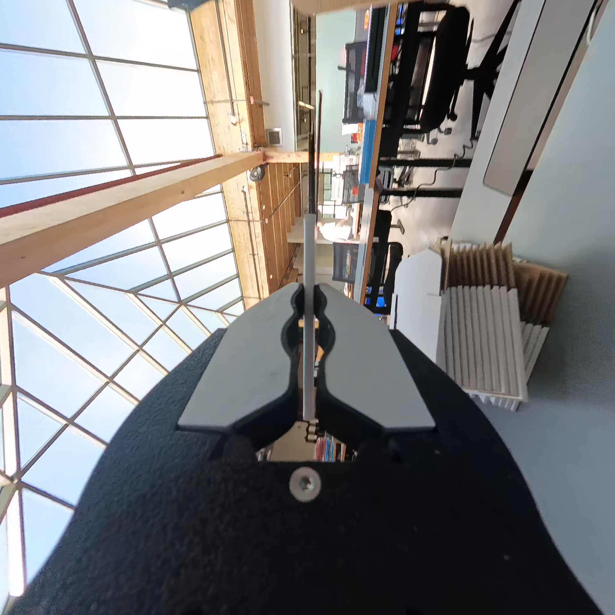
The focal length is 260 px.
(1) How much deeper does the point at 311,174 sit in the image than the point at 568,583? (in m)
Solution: 0.141m
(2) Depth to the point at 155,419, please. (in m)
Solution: 0.064m
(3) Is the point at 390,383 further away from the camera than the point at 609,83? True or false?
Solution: false
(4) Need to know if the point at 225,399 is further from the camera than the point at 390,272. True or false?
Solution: false
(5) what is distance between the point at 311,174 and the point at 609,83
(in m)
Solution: 0.258m
